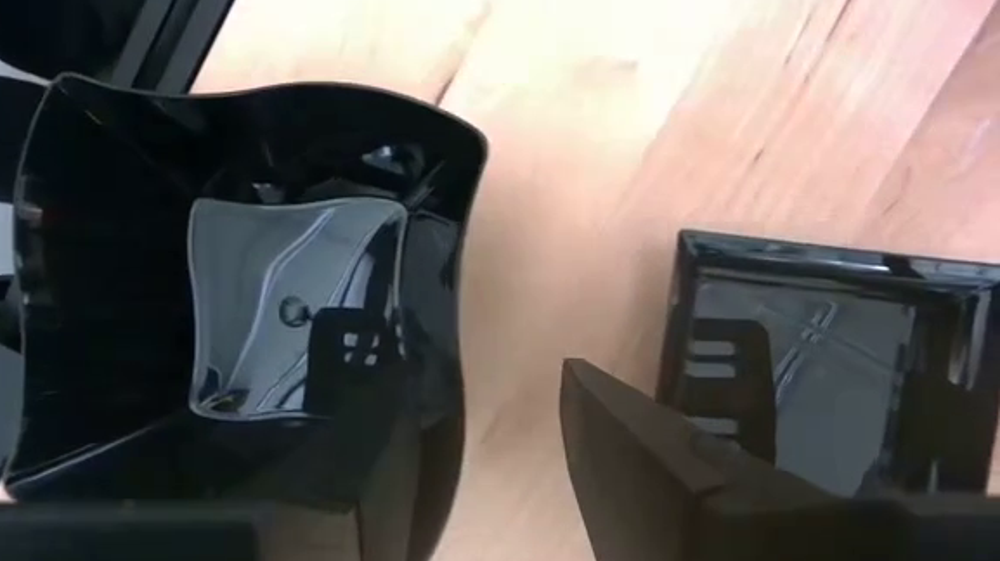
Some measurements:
To line up with the square black dish at pixel x=832, y=350, the gripper must shift right.
The distance between the lens and the square black dish at pixel x=832, y=350 is 0.11 meters.
